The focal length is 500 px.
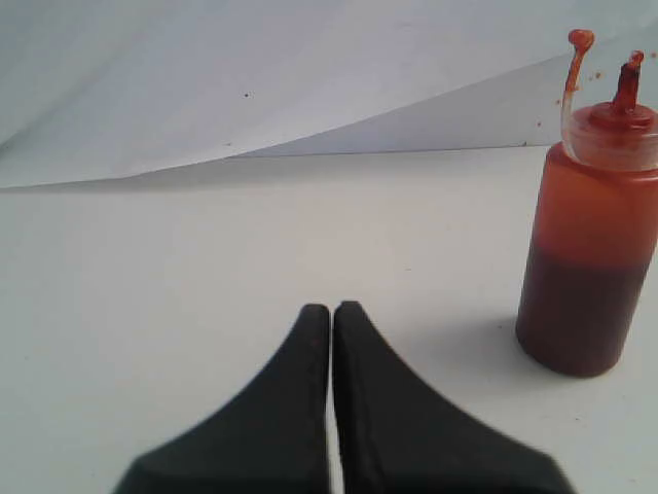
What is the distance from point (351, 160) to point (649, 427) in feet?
1.433

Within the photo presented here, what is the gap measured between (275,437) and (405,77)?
1.831 feet

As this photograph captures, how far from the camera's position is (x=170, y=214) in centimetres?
56.2

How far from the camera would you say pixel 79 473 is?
301mm

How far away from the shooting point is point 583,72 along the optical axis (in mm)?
611

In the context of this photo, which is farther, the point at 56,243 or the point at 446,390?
the point at 56,243

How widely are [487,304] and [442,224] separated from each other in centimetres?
12.3

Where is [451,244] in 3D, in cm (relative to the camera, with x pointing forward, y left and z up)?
(47.9, -11.8, -1.9)

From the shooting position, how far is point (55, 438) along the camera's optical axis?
32.2 centimetres

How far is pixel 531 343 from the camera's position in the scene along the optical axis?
1.153 feet

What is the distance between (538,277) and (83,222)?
464 millimetres

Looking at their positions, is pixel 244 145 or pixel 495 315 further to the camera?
pixel 244 145

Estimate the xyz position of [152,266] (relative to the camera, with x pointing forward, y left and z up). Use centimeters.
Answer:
(47.9, 16.4, -3.9)

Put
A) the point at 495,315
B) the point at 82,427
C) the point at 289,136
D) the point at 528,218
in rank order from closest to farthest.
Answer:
the point at 82,427 → the point at 495,315 → the point at 528,218 → the point at 289,136

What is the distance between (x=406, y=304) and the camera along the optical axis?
1.349ft

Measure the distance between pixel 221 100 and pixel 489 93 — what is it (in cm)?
32.5

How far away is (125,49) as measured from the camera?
55.2cm

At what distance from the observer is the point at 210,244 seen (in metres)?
0.504

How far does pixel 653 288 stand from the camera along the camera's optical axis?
1.345 ft

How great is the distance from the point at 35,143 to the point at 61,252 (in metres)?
0.179

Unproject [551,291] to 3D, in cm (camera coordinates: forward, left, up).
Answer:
(32.1, -14.2, -4.3)

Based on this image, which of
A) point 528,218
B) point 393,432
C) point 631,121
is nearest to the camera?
point 393,432

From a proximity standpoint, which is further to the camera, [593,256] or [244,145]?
[244,145]
